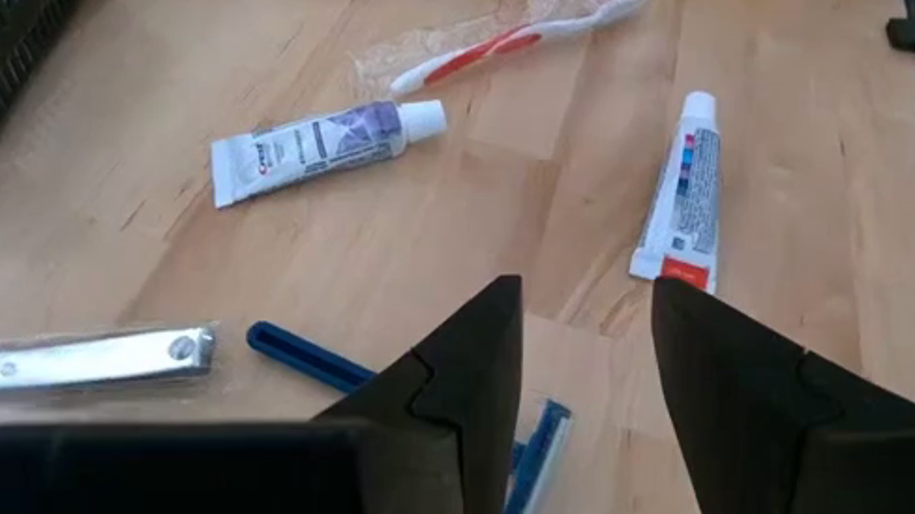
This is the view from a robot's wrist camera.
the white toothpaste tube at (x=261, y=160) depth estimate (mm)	254
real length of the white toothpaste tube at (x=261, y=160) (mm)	100
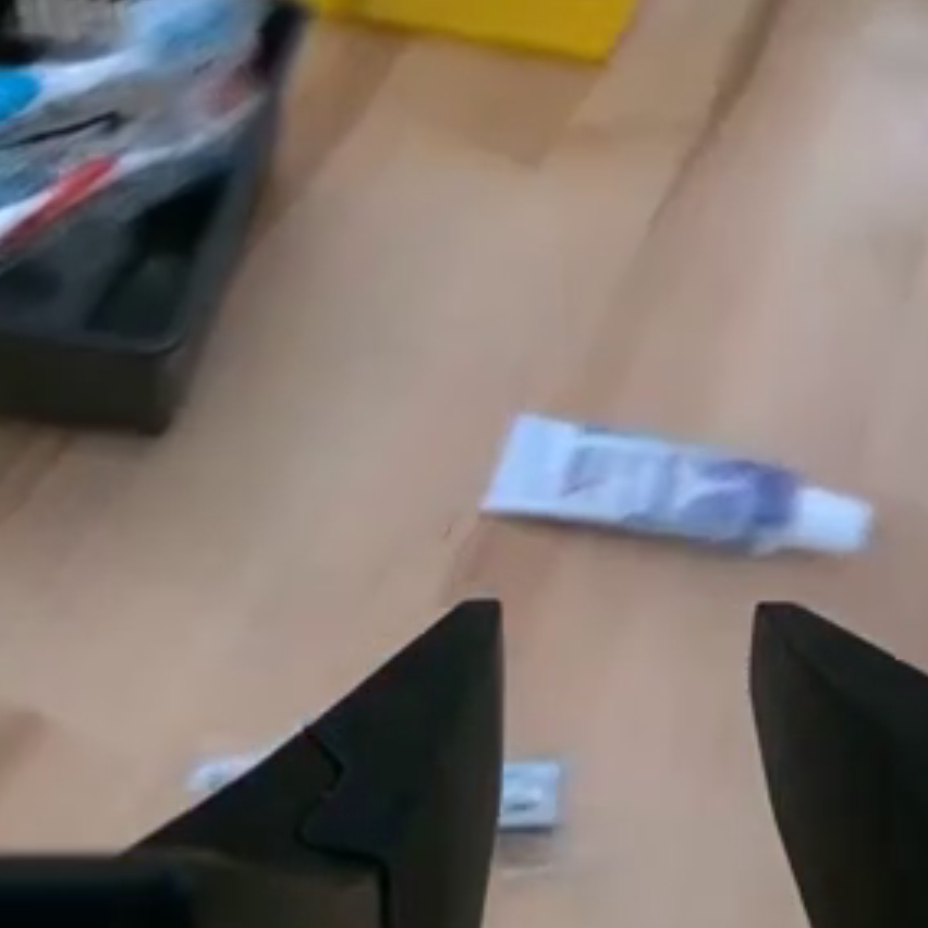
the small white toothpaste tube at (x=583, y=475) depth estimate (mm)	289
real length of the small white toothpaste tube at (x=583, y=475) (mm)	101
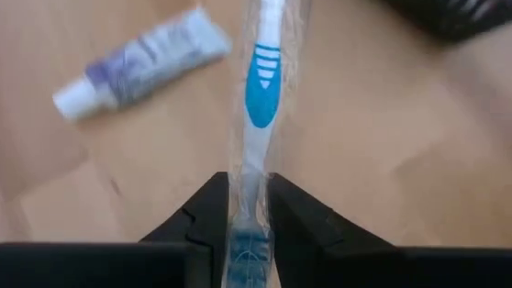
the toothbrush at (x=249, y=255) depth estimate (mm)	103
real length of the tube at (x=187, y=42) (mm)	101
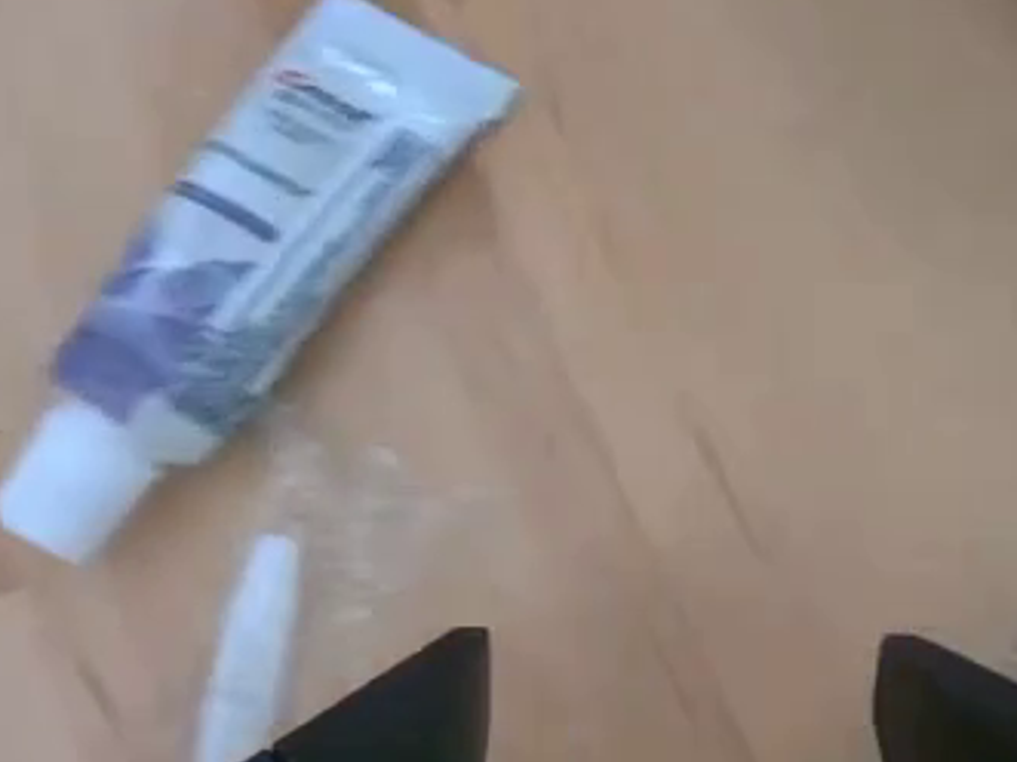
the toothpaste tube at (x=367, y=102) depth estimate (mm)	156
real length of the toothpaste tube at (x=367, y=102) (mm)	100
